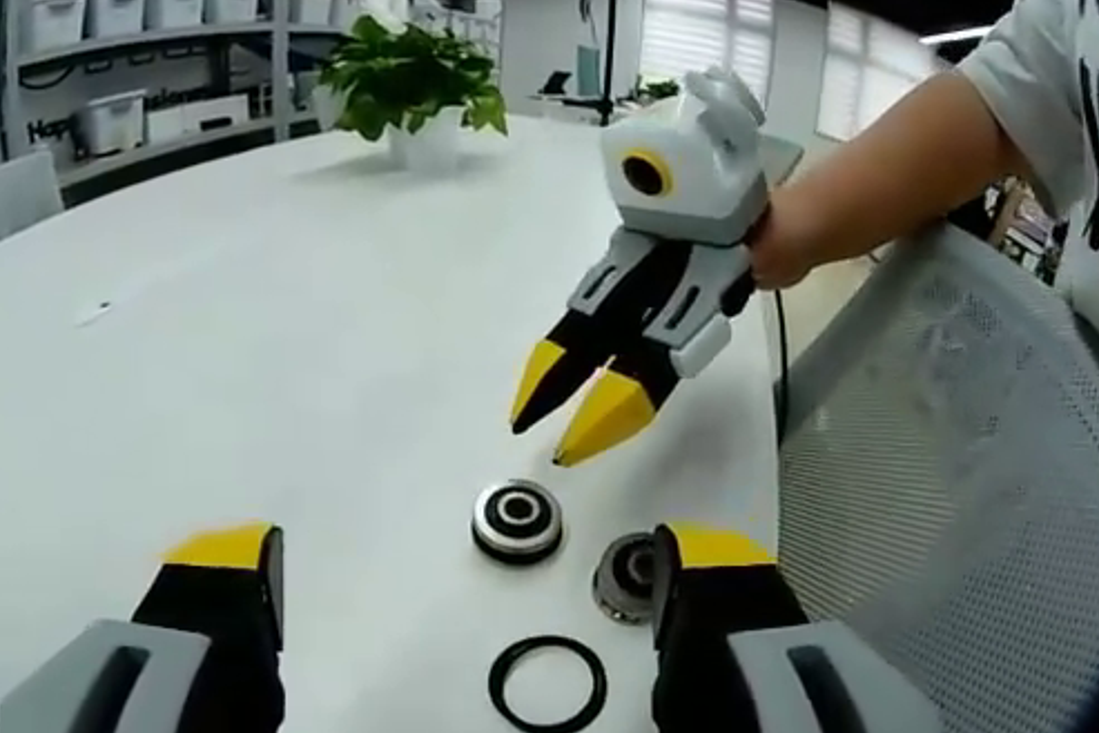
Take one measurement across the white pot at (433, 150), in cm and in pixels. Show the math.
Physical size ≈ 13.4 cm
Edges: (388, 140), (458, 140)
Size in the image = 458 - 388 = 70 px
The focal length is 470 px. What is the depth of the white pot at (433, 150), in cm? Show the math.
Distance = focal length × physical size / size in the image = 470 × 13.4 / 70 = 90.0 cm
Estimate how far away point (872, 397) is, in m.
0.236
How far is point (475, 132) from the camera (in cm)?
133.5
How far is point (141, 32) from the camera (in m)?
1.295
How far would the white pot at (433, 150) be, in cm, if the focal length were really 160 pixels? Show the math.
Distance = focal length × physical size / size in the image = 160 × 13.4 / 70 = 30.6 cm
